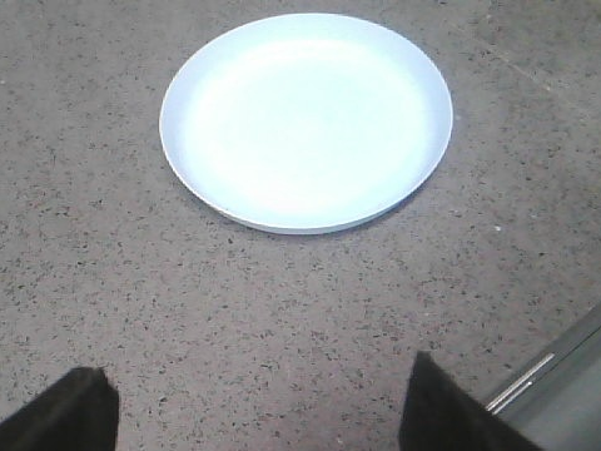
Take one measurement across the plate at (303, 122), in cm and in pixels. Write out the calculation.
Actual size ≈ 18.1 cm
Edges: (160, 124), (451, 124)
Size in the image = 451 - 160 = 291 px
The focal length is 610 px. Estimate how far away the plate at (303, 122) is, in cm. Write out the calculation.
Depth = focal length * actual size / size in the image = 610 * 18.1 / 291 = 37.9 cm
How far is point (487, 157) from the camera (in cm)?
38.3
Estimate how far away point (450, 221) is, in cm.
36.1
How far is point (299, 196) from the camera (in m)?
0.374
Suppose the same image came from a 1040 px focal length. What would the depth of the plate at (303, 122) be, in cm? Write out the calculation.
Depth = focal length * actual size / size in the image = 1040 * 18.1 / 291 = 64.7 cm
